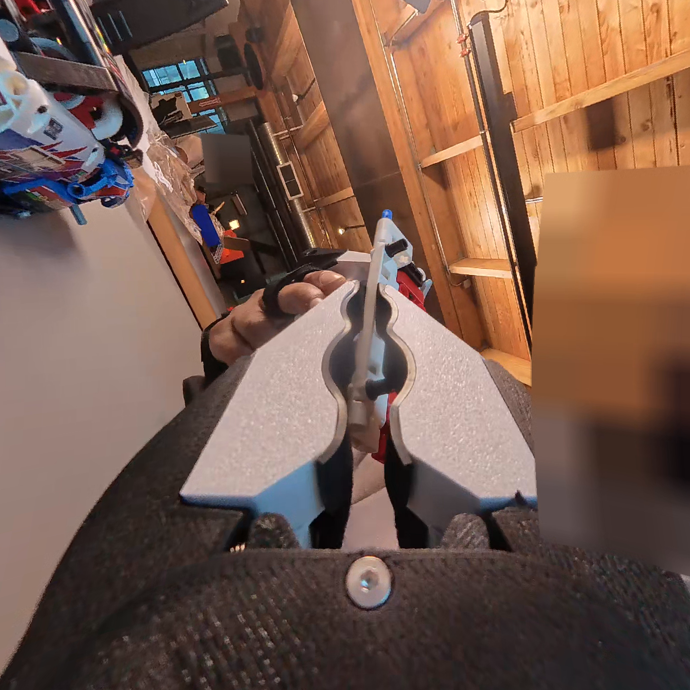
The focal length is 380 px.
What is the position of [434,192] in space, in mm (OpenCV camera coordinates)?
(1046, -1775, 4240)

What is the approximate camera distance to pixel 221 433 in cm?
7.8

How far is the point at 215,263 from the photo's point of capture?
289.2 cm

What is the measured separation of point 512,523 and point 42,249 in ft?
0.787

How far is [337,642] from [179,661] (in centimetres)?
1.8

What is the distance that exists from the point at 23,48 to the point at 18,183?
2.53 inches

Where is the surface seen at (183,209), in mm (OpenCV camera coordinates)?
(-246, -212, 597)

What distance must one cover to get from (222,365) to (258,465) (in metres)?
0.198

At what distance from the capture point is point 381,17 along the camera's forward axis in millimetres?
3633

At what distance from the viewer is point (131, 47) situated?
0.713ft

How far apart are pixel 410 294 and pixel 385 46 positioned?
4.609 m

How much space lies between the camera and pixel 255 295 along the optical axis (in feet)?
0.871

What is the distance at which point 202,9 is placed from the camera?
21.1 centimetres

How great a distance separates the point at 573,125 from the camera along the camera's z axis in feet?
8.545

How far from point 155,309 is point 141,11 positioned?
254 millimetres

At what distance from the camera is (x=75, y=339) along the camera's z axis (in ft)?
0.636

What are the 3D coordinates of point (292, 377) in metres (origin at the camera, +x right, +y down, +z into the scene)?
(-0.012, 0.007, 0.091)

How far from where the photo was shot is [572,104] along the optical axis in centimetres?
225.4
